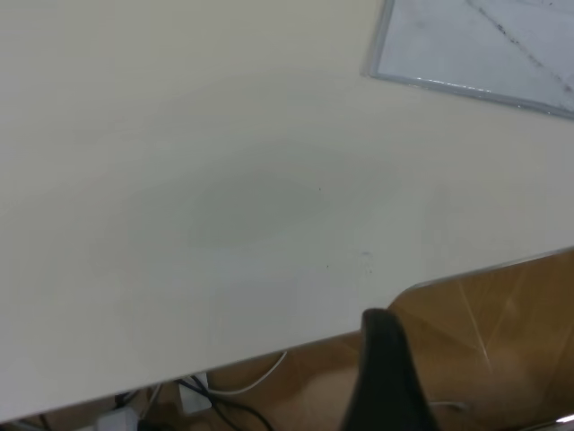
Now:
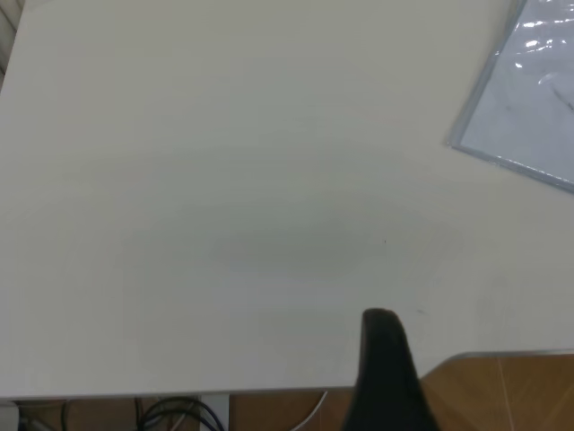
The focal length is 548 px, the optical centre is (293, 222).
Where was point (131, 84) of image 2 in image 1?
[14, 68]
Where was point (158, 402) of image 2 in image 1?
hidden
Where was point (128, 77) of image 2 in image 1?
[10, 60]
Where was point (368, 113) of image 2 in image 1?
[278, 55]
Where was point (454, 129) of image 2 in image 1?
[369, 57]
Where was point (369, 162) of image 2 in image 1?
[289, 108]
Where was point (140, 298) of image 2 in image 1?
[78, 299]
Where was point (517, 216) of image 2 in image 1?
[446, 137]
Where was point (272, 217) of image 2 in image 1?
[200, 186]
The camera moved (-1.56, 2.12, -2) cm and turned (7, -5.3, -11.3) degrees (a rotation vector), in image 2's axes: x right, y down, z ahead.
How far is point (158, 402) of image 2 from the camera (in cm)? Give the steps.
In image 1: hidden, so can't triangulate
Depth by eye ≈ 115.7 cm
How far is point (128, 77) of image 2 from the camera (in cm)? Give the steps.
In image 1: (10, 60)
Lens distortion: small
Without the rotation = (10, 60) rotated by (-7, 5.3, 11.3) degrees = (107, 92)
Disparity in x = 107 - 128 = -21 px
Pixels from centre = 107 - 293 = -186 px
Depth = (focal length * move right - pixels from centre * move ahead) / disparity = (548 * (-1.56) - (-186) * (-2)) / (-21) = (-854.88 - 372) / (-21) = -1226.88 / (-21) = 58.4 cm
